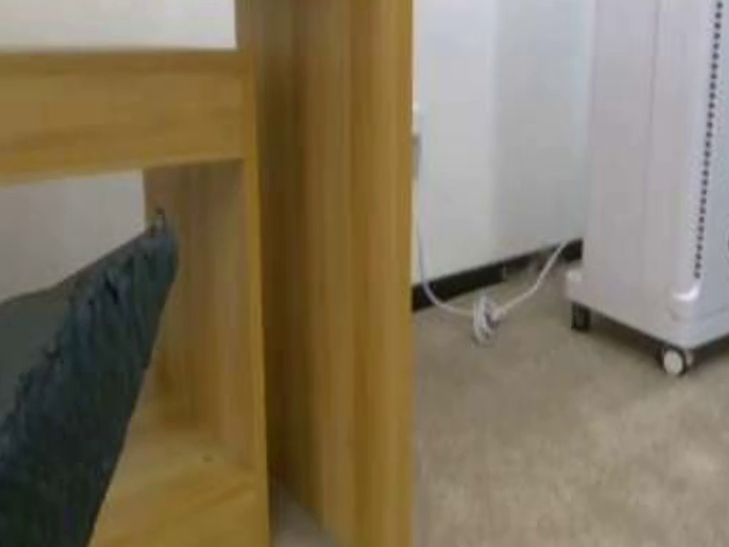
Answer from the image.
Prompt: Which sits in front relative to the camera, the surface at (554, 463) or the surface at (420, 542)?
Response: the surface at (420, 542)

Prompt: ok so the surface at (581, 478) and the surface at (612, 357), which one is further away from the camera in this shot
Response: The surface at (612, 357), it's more distant.

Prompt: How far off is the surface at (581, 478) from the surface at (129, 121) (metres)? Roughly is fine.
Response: Roughly 0.72 m in a straight line.

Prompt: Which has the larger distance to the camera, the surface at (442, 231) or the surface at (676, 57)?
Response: The surface at (442, 231) is the farther one.

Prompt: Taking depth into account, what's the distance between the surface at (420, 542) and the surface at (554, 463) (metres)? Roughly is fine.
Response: About 0.26 m, straight-line.

